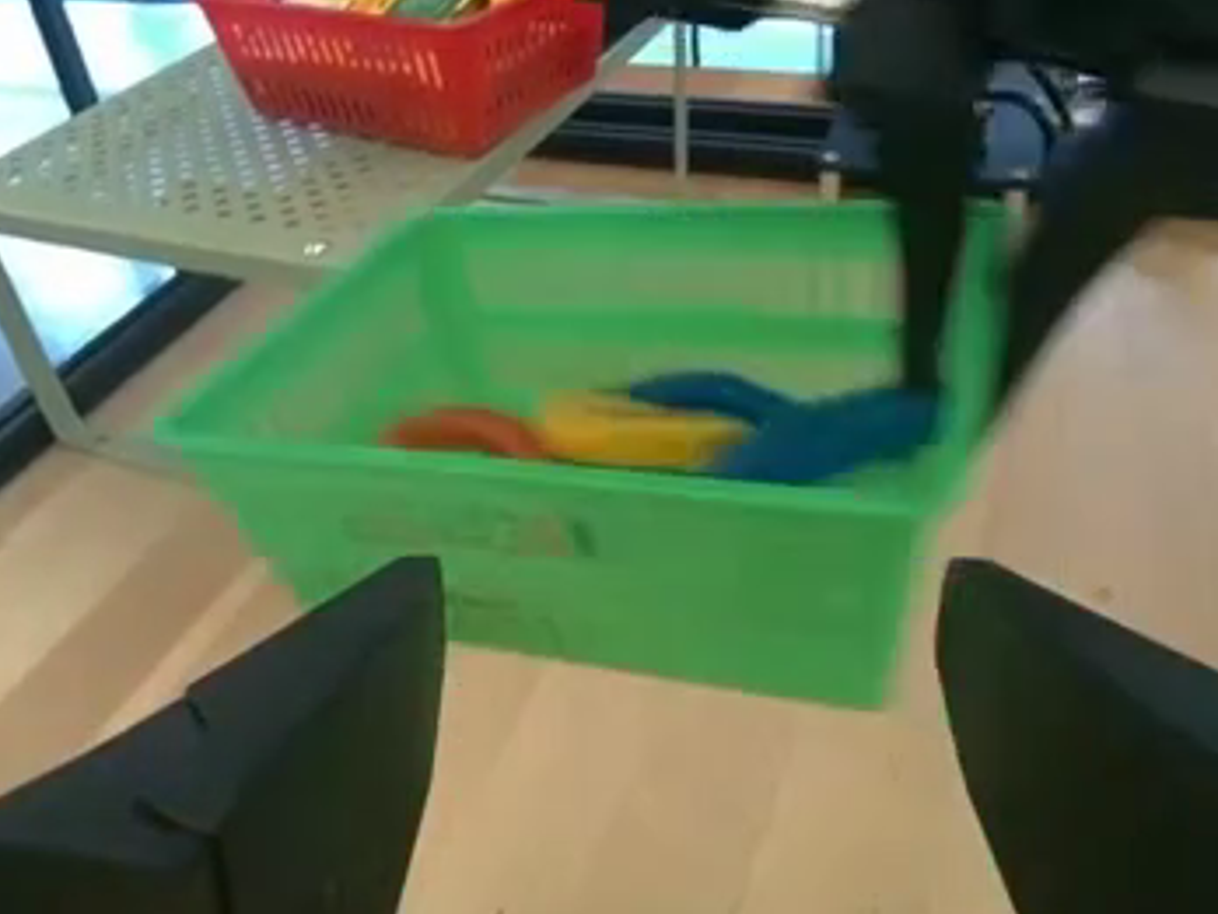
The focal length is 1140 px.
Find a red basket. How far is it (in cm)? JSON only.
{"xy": [428, 85], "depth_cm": 43.3}
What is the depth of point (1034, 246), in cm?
20.6
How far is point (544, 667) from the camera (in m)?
0.42
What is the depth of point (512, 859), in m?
0.35
